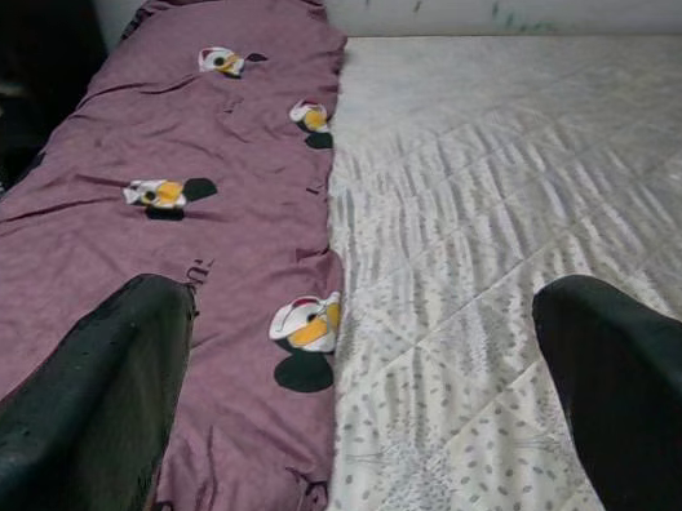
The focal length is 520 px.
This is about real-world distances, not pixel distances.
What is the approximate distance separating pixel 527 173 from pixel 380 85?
39.2 cm

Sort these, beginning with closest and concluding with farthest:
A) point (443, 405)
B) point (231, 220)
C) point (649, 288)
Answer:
1. point (443, 405)
2. point (649, 288)
3. point (231, 220)

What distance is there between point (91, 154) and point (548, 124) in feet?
2.480

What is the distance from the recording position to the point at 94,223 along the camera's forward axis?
0.696 metres

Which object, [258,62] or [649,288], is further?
[258,62]

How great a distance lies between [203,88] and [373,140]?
1.139 feet

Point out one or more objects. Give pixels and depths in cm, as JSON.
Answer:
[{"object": "blanket", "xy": [212, 191], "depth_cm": 74.5}]

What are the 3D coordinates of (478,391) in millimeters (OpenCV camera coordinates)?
(130, 129, 502)

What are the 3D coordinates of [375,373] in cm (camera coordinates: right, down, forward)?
(3.4, 11.7, 52.3)

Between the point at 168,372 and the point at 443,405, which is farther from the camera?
the point at 443,405

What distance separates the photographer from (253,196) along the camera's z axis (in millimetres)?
728

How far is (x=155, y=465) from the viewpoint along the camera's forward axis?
82 millimetres

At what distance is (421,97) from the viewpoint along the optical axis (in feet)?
3.297

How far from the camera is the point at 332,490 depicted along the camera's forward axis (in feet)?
1.419

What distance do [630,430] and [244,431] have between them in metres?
0.408

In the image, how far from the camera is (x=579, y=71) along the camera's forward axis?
109.2 centimetres

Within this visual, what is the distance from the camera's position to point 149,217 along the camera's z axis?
0.698 m

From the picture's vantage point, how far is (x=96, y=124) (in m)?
0.895
